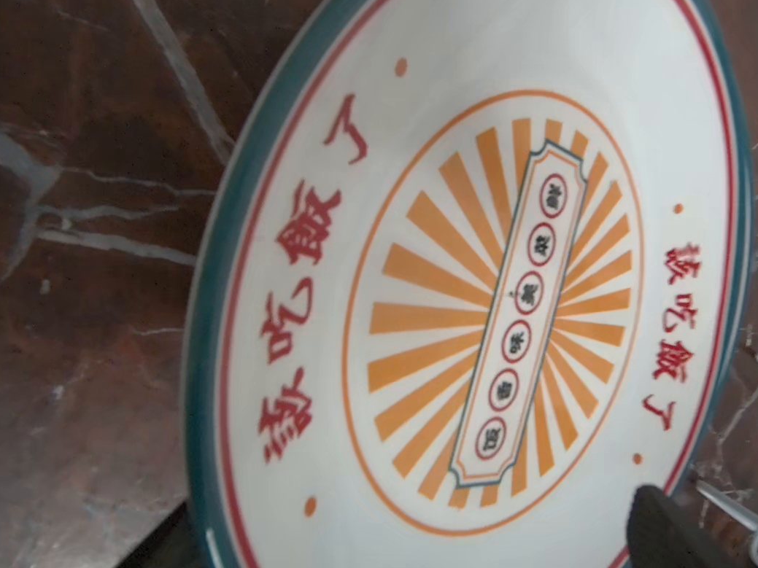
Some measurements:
Which direction along the image's vertical axis must the gripper shift to point at the plate seen at (470, 283)?
up

Relative to my fingertips, how far to the side is the plate seen at (470, 283), in m? Just the number. Count right as positive.
0.012

